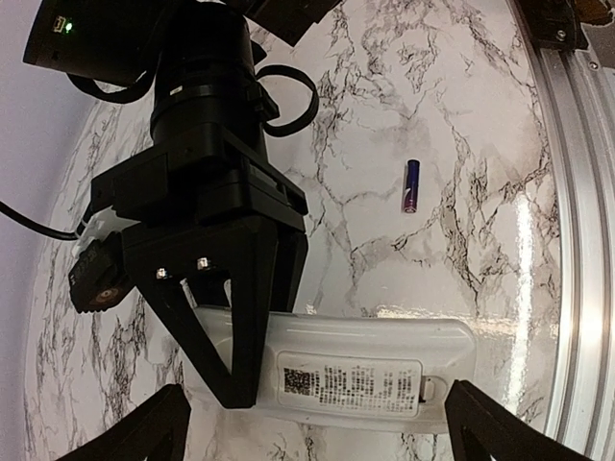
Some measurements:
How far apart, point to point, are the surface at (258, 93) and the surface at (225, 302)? around 105 mm
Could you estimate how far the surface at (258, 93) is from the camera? around 142 mm
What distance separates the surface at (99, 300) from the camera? around 158 mm
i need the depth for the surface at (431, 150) around 252 mm
